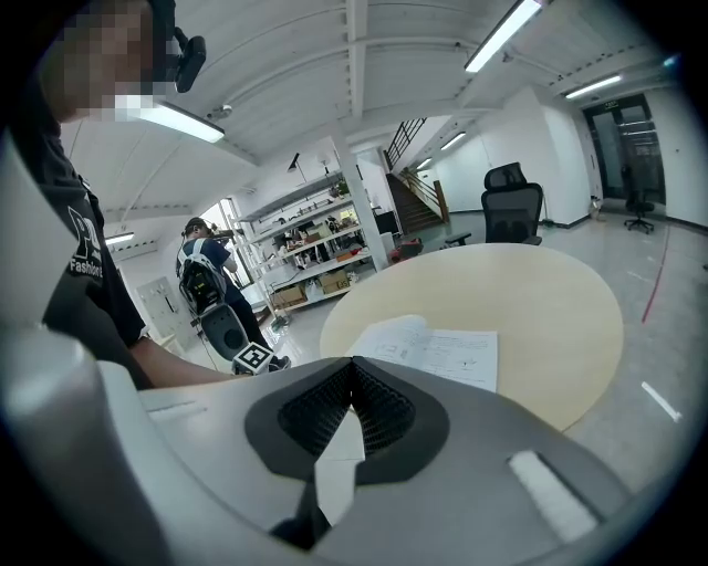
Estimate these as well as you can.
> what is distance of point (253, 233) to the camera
roughly 2.85m
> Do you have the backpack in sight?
yes
